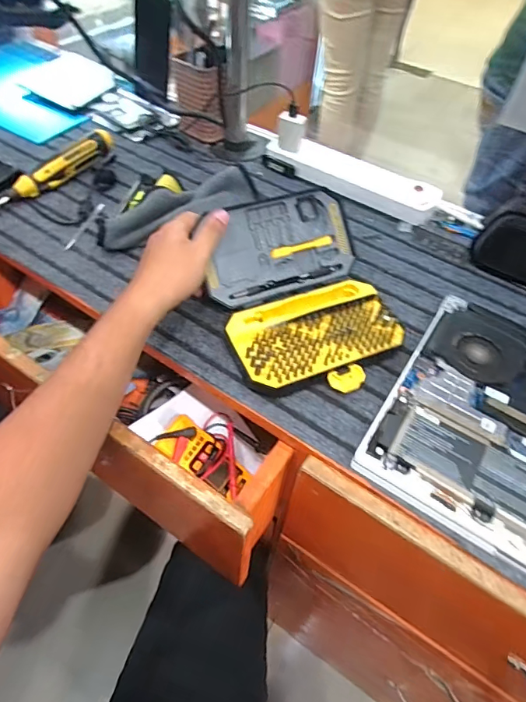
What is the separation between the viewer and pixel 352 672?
93.5 cm

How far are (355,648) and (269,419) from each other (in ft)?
2.529

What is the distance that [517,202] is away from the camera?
556 mm

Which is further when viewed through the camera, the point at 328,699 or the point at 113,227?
the point at 328,699

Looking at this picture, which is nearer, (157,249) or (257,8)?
(157,249)

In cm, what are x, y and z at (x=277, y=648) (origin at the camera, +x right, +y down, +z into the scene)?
(3.0, 62.0, 94.1)

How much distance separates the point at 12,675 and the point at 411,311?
1040 millimetres

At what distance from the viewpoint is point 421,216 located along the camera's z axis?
2.106ft

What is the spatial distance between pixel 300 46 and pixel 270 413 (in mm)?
1891

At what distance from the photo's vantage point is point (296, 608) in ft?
3.287

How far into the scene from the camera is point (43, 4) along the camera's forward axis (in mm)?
734

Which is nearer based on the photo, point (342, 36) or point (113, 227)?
point (113, 227)

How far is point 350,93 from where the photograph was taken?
1696 mm

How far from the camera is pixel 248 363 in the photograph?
45.2 centimetres

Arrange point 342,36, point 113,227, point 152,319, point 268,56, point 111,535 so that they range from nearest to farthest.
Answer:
point 152,319
point 113,227
point 111,535
point 342,36
point 268,56

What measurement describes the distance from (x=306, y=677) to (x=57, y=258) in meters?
0.929

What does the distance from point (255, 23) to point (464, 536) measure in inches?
76.36

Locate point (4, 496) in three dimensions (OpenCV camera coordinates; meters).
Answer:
(-0.176, 0.099, 0.306)

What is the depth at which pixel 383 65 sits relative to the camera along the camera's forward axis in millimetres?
1692

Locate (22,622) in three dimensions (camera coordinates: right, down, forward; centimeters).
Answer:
(-50.2, 56.6, 93.9)

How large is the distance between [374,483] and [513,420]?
0.491 ft

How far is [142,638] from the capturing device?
53.1 centimetres

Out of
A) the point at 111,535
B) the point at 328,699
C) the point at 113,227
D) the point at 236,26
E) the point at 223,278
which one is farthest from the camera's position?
the point at 111,535
